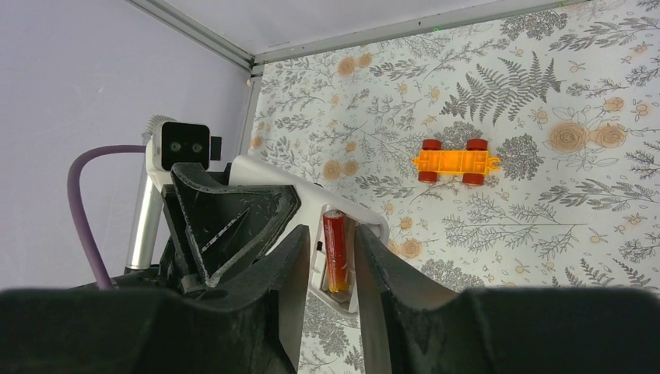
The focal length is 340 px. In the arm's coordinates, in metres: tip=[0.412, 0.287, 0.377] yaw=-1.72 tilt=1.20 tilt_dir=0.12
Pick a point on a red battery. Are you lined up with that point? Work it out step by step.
Red battery: pixel (335, 250)
Where the gripper would land, going straight down: (346, 234)
Gap right in the image: about -0.007 m
Gap up in the image: about -0.007 m
Image right, in the arm's axes = (cos(yaw), sin(yaw)) = (cos(-1.72), sin(-1.72)) = (-0.149, -0.989)
Image up, in the arm's axes = (-sin(yaw), cos(yaw)) = (0.989, -0.149)
Move = gap right * image right + gap up * image up = -0.007 * (-0.149, -0.989) + (-0.007) * (0.989, -0.149) = (-0.006, 0.008) m
Target = tip + move = (0.412, 0.287) + (-0.006, 0.008) = (0.406, 0.295) m
Length of the move = sqrt((-0.006)^2 + 0.008^2) = 0.010 m
Lined up (within 0.02 m)? 0.010 < 0.02, so yes
